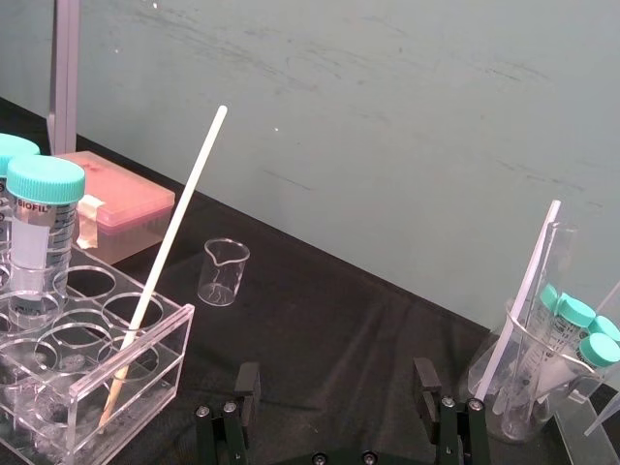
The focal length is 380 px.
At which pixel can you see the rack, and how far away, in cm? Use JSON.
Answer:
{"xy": [166, 363], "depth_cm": 22.3}

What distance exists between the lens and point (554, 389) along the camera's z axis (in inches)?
11.24

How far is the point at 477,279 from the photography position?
0.73m

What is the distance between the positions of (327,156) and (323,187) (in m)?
0.06

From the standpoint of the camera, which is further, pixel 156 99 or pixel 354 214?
pixel 156 99

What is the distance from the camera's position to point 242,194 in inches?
32.84

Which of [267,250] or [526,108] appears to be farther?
[526,108]

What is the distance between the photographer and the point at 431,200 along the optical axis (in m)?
0.71

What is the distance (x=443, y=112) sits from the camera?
25.77 inches

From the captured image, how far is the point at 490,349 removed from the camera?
0.32 meters

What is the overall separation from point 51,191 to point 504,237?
0.69 m

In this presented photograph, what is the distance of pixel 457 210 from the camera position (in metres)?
0.70

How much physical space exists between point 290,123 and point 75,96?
38.5cm

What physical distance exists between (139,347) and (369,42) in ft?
2.10

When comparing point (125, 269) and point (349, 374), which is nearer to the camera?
point (349, 374)

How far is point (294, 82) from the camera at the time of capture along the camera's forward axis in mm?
720

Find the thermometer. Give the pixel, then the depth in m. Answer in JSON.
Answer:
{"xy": [163, 249], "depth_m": 0.222}

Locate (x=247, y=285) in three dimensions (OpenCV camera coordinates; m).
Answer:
(-0.066, 0.047, 0.383)

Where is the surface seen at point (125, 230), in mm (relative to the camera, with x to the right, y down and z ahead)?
(-165, -8, 334)
